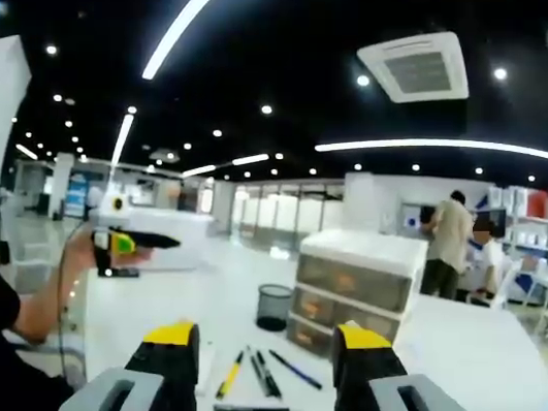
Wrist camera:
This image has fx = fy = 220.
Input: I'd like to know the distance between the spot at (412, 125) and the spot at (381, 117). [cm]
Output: Estimated: 55.4 centimetres.
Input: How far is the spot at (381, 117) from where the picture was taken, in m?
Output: I'd say 2.772 metres.
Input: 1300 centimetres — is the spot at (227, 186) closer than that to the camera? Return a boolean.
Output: True
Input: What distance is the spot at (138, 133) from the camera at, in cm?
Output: The depth is 403.3 centimetres.
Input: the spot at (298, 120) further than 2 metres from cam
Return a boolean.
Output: True
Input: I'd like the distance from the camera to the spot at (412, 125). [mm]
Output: 2737 millimetres from the camera.
